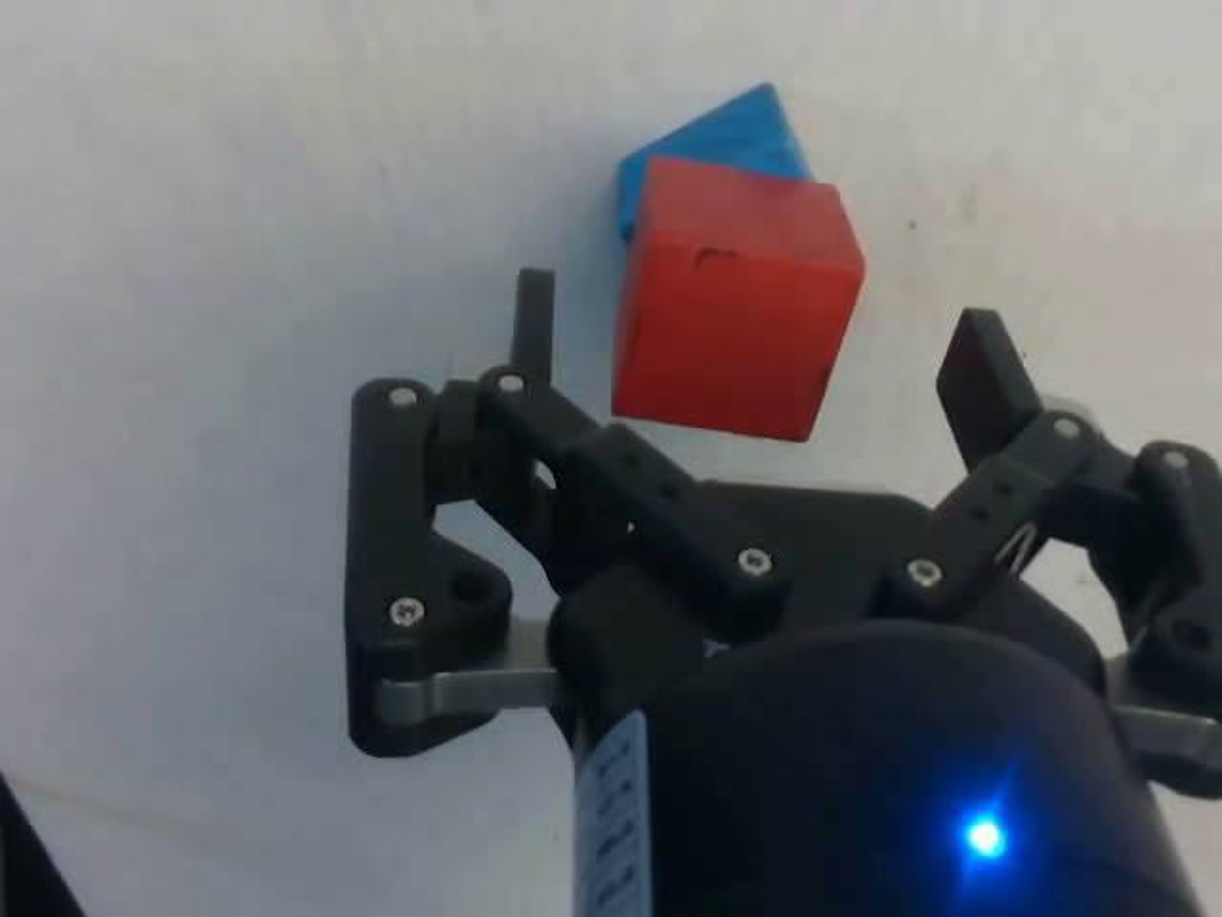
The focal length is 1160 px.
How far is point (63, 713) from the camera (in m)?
0.492
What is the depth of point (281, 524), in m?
0.430
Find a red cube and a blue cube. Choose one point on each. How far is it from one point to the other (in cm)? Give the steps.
Red cube: pixel (730, 295), depth: about 25.1 cm
Blue cube: pixel (716, 151), depth: about 31.1 cm
Difference across the image: about 4.8 cm
Depth difference = 31.1 - 25.1 = 6.0 cm
Straight-line distance = sqrt(difference across the image^2 + depth difference^2) = sqrt(4.8^2 + 6.0^2) = 7.7 cm
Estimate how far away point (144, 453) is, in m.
0.413
